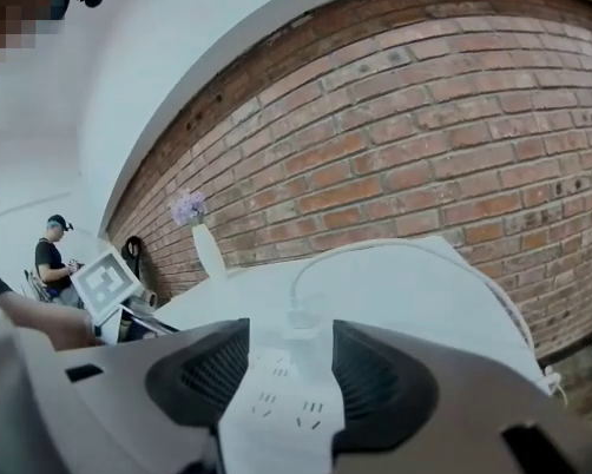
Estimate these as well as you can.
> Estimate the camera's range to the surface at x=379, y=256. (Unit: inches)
16 inches
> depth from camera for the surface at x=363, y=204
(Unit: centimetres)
45 centimetres
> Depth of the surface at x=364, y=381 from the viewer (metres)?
0.07 metres
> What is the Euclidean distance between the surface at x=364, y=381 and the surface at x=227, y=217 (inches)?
26 inches
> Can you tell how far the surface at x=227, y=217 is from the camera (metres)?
0.65 metres
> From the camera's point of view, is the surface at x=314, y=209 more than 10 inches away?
yes
